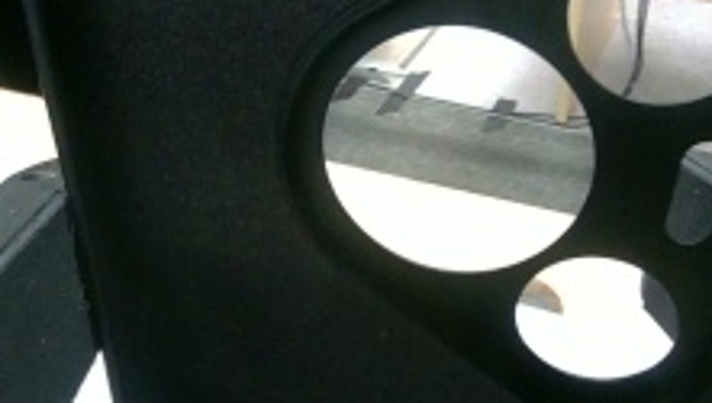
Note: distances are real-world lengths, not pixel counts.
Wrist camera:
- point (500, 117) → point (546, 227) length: 1.25 m
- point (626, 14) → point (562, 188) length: 0.37 m
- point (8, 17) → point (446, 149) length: 0.99 m
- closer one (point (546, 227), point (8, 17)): point (546, 227)
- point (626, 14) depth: 1.43 m
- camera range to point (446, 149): 1.58 m
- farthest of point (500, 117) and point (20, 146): point (500, 117)
